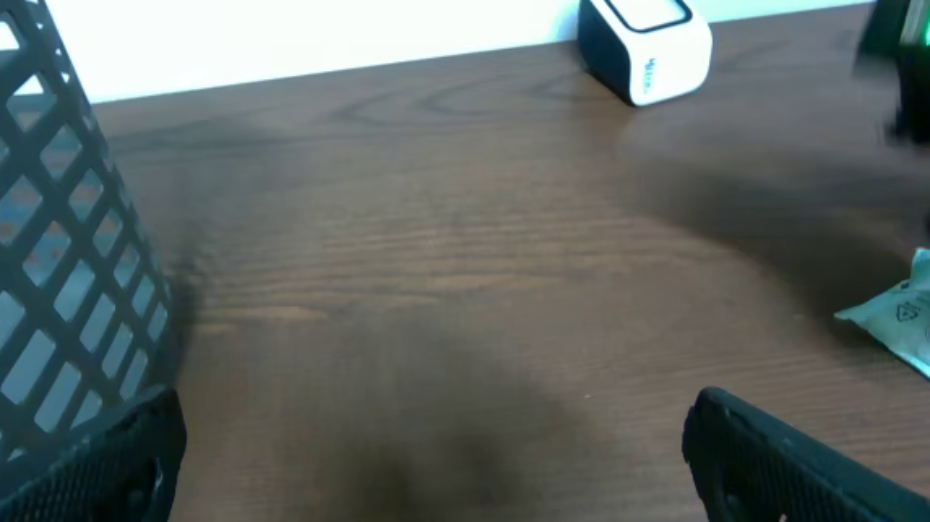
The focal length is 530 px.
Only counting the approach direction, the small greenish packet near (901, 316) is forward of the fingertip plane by 17.4 cm.
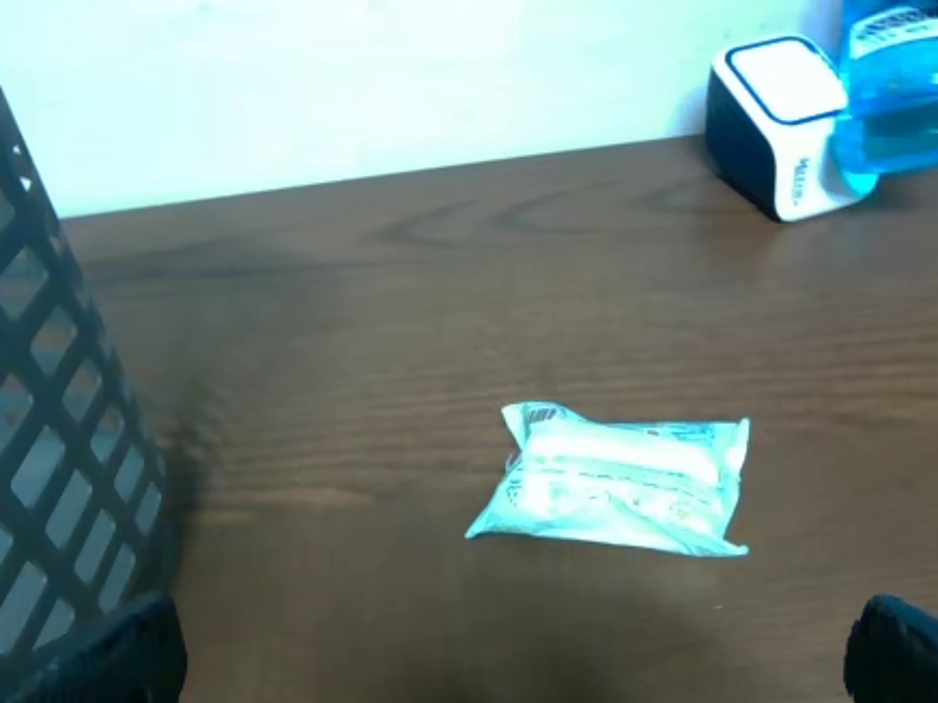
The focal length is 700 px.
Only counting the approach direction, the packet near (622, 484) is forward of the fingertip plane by 19.6 cm.
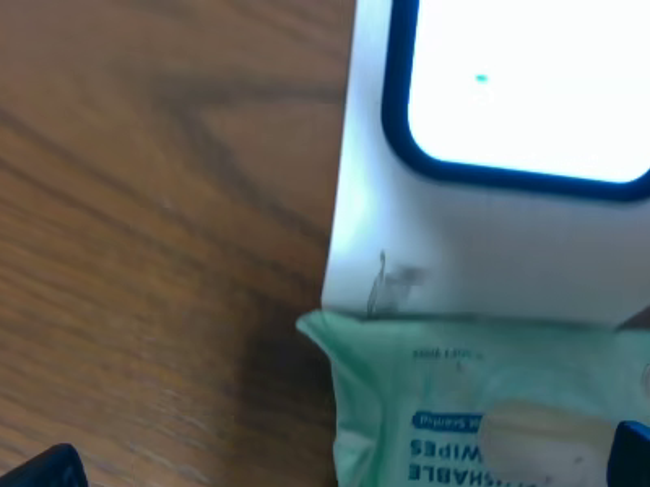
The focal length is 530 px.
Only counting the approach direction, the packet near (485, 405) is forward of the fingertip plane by 5.0 cm.
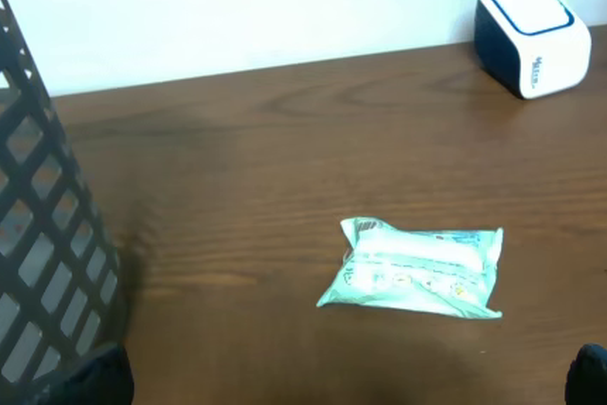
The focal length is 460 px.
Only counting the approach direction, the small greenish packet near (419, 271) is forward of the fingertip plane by 19.6 cm.
